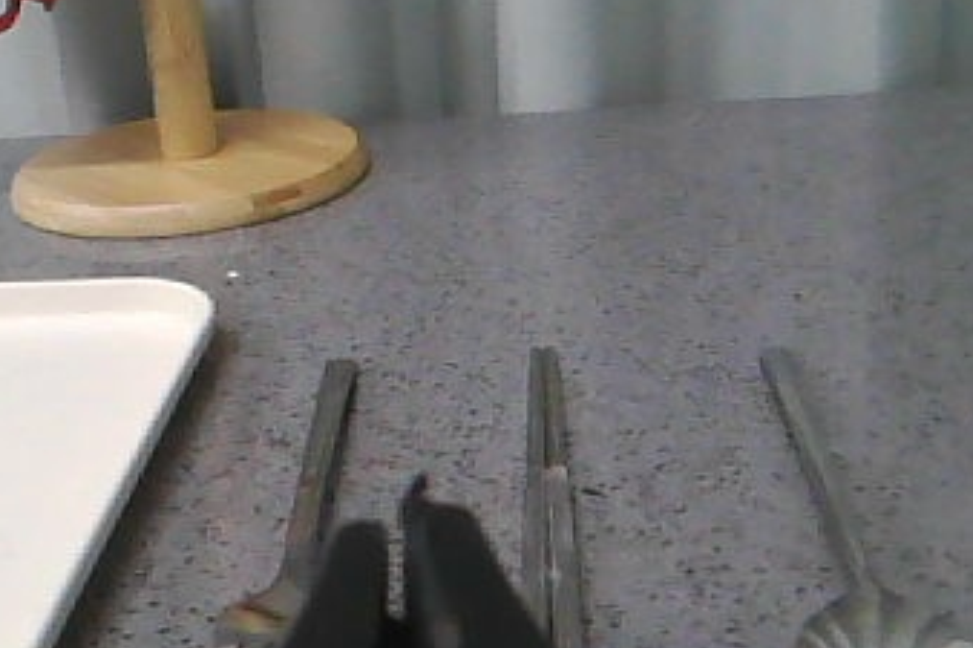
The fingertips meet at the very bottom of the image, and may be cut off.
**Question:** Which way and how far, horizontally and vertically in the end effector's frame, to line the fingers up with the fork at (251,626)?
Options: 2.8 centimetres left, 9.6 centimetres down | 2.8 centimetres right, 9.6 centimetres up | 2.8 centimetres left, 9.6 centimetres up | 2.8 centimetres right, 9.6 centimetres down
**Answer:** 2.8 centimetres left, 9.6 centimetres down

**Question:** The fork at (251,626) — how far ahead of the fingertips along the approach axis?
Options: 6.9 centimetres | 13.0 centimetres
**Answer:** 13.0 centimetres

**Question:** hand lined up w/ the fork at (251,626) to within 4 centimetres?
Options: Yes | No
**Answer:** No

